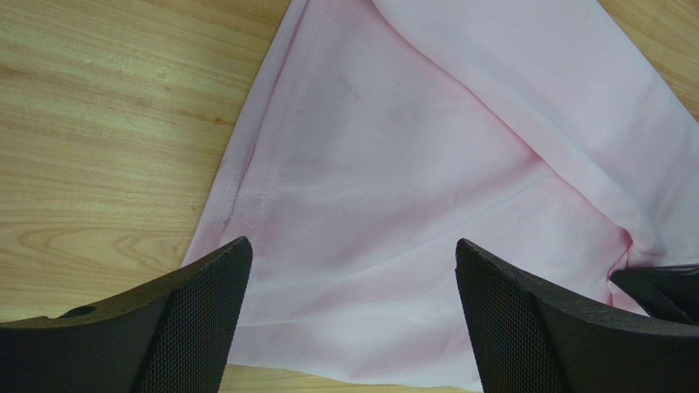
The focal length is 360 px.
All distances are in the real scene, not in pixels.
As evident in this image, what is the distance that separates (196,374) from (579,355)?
94 mm

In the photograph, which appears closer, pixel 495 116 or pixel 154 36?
pixel 154 36

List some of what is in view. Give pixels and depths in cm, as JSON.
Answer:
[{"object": "pink cloth", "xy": [386, 164], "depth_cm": 24.0}]

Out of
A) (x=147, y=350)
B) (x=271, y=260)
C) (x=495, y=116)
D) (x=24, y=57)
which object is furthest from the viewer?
(x=495, y=116)

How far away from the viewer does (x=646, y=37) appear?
0.919ft

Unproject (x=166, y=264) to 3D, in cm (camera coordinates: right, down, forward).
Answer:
(-11.4, 3.9, 21.3)

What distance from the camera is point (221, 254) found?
0.393ft

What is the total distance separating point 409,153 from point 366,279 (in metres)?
0.098

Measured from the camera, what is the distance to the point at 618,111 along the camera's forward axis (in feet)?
0.968

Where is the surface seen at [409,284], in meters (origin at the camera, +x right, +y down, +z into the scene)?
(0.043, 0.067, 0.280)

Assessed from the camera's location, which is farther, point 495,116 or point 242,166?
point 495,116

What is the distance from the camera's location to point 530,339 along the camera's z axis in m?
0.085

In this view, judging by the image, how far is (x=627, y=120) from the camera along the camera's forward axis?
302 millimetres

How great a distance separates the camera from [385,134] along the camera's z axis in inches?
9.19

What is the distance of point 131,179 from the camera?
19.3 centimetres

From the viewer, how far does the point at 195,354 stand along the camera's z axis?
0.318 ft

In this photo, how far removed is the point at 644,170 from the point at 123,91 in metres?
0.420

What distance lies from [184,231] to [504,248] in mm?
247
